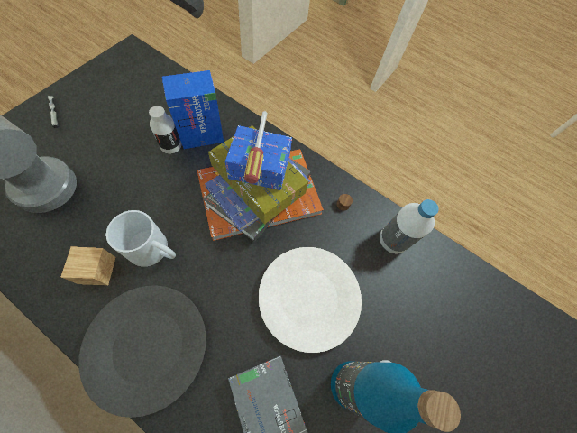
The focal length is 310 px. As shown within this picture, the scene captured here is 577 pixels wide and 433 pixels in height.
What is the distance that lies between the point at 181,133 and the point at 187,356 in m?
0.446

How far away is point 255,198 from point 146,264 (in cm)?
24.8

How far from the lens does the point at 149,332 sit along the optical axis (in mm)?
549

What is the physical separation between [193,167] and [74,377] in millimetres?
562

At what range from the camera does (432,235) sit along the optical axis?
67.8 centimetres

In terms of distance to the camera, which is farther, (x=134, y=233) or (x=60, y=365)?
(x=60, y=365)

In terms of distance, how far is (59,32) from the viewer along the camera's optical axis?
1.743m

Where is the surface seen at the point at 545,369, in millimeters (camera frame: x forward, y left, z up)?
(581, -482, -286)

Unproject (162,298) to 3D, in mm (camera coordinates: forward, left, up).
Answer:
(565, 229, -149)

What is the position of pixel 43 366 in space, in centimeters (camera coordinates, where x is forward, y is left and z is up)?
(66.6, 52.5, -32.2)

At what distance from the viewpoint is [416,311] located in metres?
0.606

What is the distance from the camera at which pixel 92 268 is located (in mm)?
538

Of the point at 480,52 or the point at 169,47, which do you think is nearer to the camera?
the point at 169,47

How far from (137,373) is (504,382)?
65.0 cm

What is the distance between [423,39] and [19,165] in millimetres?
2221

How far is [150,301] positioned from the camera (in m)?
0.564

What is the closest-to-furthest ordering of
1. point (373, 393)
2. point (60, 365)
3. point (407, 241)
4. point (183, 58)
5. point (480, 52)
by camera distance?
point (373, 393) → point (407, 241) → point (60, 365) → point (183, 58) → point (480, 52)

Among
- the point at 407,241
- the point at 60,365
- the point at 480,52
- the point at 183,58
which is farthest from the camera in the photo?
the point at 480,52

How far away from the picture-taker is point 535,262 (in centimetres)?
138.8

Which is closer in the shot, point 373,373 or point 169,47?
point 373,373

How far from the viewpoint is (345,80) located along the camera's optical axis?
1.768 meters

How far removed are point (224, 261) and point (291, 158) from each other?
27.5 centimetres

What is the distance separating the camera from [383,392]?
0.347 meters
